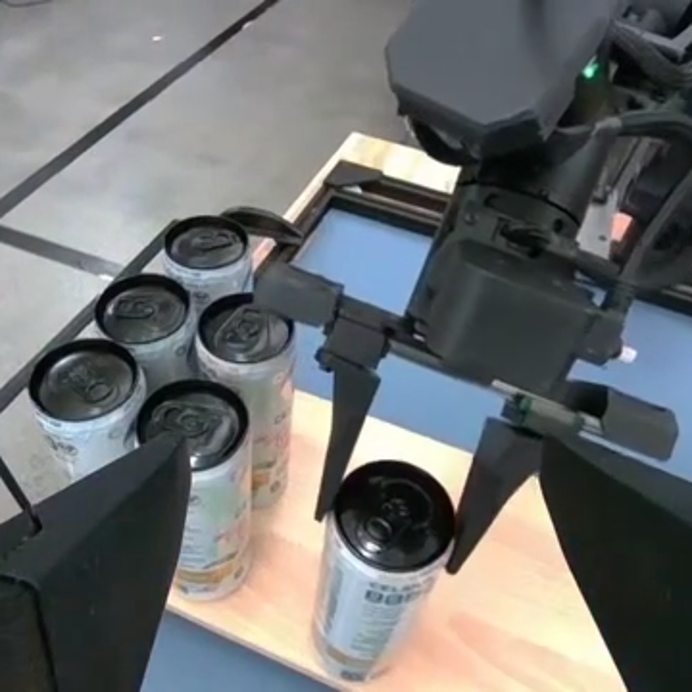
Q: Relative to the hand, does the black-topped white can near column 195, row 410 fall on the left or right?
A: Left.
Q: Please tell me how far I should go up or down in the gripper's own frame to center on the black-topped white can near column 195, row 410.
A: Down by 81 mm.
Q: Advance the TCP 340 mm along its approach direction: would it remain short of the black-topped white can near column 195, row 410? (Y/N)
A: N.
